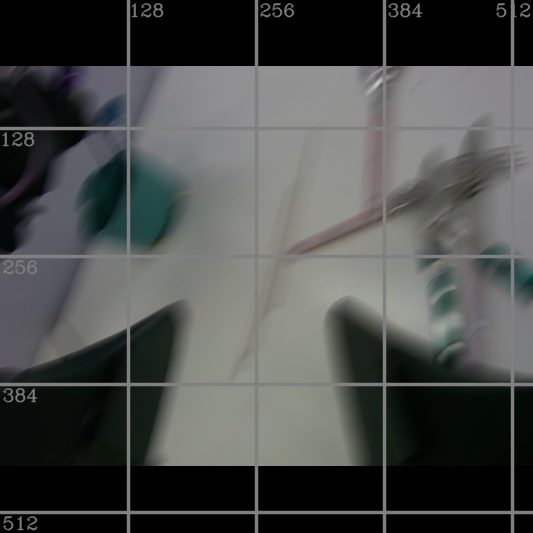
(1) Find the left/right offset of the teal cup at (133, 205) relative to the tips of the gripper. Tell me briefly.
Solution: Looks like 188 mm to the left.
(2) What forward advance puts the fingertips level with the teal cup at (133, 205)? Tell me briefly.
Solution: Still 295 mm.
